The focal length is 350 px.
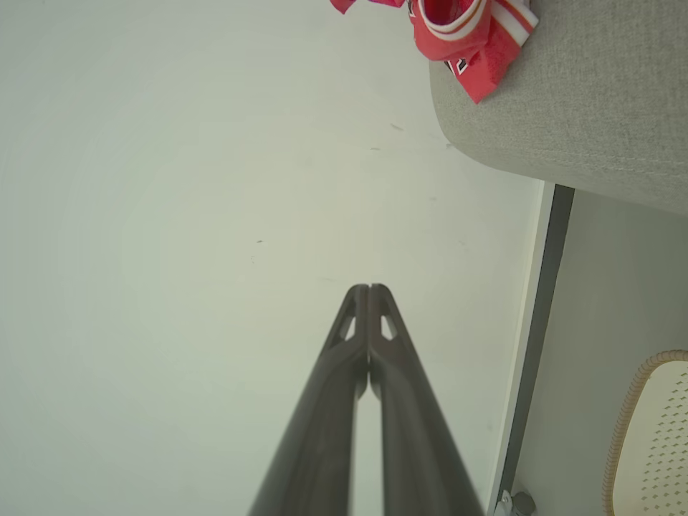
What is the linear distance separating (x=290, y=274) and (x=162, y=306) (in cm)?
24.6

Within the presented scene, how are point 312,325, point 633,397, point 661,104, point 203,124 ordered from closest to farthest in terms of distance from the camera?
point 661,104
point 633,397
point 203,124
point 312,325

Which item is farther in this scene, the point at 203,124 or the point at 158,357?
the point at 158,357

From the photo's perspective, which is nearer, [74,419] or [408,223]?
[408,223]

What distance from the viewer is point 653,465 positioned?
377 millimetres

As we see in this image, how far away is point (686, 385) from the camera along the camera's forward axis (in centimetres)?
32.6

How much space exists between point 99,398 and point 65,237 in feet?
1.161

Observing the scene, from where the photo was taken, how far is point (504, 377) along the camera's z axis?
0.794 metres

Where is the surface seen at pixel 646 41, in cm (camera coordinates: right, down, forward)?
(11.9, -8.7, 12.9)

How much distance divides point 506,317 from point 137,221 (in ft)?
2.392

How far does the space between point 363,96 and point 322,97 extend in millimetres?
64

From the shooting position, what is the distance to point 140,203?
0.613 m

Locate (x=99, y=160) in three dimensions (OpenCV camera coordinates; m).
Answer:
(-0.377, -0.150, 0.586)

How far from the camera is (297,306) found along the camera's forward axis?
0.697 metres

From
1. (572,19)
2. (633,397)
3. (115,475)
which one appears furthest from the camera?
(115,475)

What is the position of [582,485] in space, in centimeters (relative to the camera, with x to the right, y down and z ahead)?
(50.3, 48.3, 65.0)

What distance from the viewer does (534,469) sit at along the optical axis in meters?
0.831

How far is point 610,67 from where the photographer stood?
5.87 inches

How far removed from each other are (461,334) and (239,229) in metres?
0.496

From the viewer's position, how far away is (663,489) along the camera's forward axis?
0.383 m

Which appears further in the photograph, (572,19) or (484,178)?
(484,178)

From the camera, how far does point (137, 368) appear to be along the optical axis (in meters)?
0.732

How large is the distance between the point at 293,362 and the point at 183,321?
0.228m
